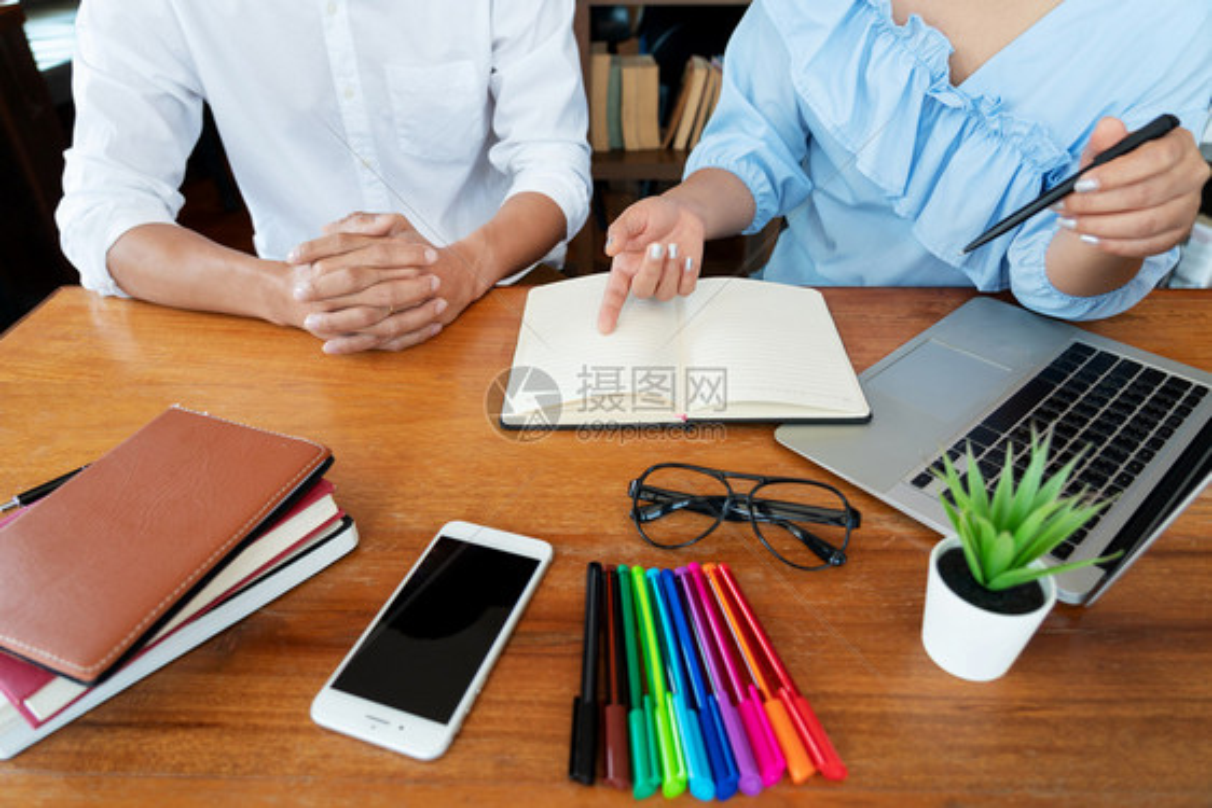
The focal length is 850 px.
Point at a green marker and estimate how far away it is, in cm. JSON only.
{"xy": [658, 694], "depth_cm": 46.2}
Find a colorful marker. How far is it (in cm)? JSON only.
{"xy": [639, 701], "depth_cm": 46.1}
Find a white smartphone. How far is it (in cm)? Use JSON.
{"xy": [434, 641], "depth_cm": 49.8}
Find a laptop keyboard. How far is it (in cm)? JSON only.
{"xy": [1079, 423], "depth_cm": 64.5}
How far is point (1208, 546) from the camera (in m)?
0.56
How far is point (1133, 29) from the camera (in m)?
0.75
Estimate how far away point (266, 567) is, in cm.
51.8
